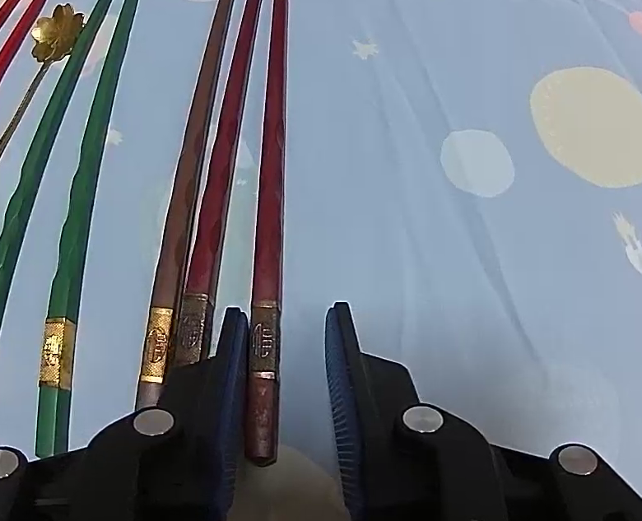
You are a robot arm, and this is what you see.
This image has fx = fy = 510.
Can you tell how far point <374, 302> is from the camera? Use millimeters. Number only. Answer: 130
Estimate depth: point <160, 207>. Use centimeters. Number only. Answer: 14.5
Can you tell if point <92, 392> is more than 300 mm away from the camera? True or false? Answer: false
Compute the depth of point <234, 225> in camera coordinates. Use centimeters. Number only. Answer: 14.1
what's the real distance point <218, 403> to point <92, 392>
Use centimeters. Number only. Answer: 5.5
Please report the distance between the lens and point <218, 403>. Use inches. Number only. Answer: 3.4
